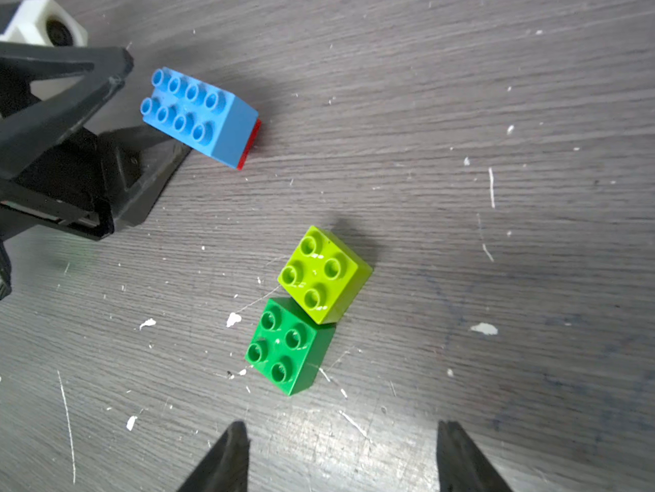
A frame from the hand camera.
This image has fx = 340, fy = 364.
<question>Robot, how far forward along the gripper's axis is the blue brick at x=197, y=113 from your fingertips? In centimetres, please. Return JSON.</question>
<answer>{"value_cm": 12.7}</answer>
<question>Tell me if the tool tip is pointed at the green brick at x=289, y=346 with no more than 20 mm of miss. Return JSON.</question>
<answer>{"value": false}</answer>
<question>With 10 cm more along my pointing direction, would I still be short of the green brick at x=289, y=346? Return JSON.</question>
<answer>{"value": false}</answer>
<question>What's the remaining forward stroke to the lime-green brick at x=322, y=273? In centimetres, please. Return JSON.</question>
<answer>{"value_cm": 7.1}</answer>
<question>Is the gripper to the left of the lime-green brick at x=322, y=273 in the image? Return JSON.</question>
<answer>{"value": false}</answer>
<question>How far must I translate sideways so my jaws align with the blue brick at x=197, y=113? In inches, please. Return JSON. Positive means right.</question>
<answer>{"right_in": -3.4}</answer>
